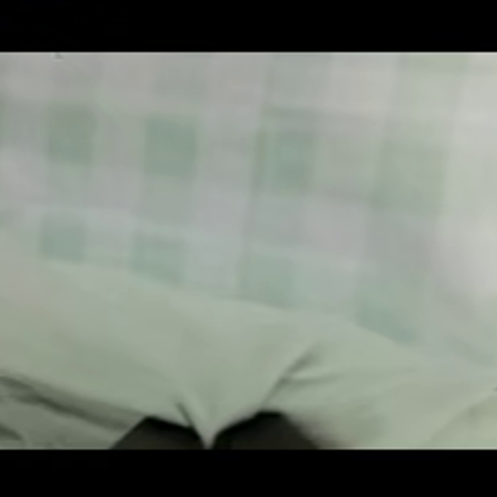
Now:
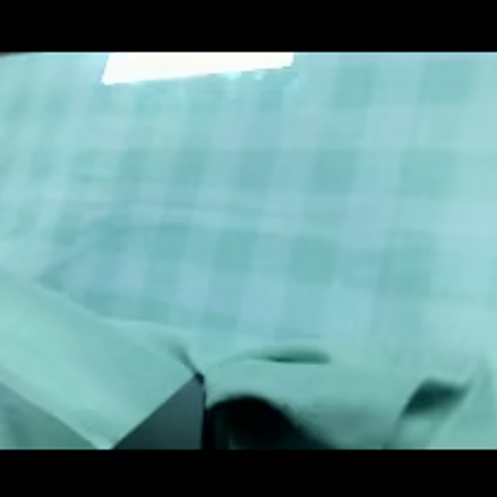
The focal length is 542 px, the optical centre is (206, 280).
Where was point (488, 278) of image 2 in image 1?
[370, 179]
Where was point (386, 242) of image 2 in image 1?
[258, 139]
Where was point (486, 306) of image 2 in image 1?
[368, 212]
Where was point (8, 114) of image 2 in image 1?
out of view
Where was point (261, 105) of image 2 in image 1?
out of view
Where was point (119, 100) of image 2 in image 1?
out of view
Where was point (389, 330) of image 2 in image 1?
[267, 244]
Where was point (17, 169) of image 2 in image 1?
out of view
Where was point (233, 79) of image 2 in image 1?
out of view
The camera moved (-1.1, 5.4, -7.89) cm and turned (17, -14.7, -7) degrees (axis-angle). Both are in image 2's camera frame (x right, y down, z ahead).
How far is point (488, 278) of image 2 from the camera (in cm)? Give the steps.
Match in image 1: (370, 179)
Lens distortion: small
With the camera's turn undone = (370, 179) rotated by (-17, 14.7, 7) degrees = (540, 372)
Disparity in y = 372 - 278 = 94 px
Pixels from centre = 372 - 280 = 92 px
Depth = (focal length * move down - pixels from centre * move ahead) / disparity = (542 * 5.4 - 92 * (-7.89)) / 94 = (2926.8 - (-725.88)) / 94 = 3652.68 / 94 = 38.9 cm
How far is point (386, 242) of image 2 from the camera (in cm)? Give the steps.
Match in image 1: (258, 139)
Lens distortion: small
With the camera's turn undone = (258, 139) rotated by (-17, 14.7, 7) degrees = (410, 316)
Disparity in y = 316 - 242 = 74 px
Pixels from centre = 316 - 280 = 36 px
Depth = (focal length * move down - pixels from centre * move ahead) / disparity = (542 * 5.4 - 36 * (-7.89)) / 74 = (2926.8 - (-284.04)) / 74 = 3210.84 / 74 = 43.4 cm
